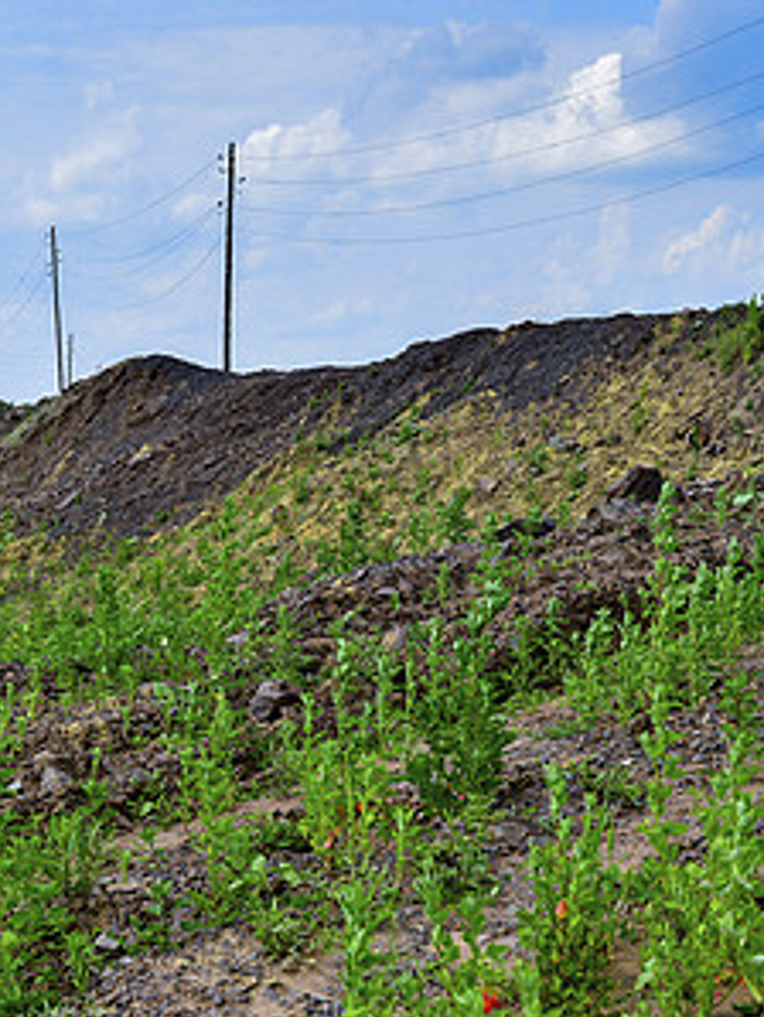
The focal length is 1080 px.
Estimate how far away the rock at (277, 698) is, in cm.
632.4
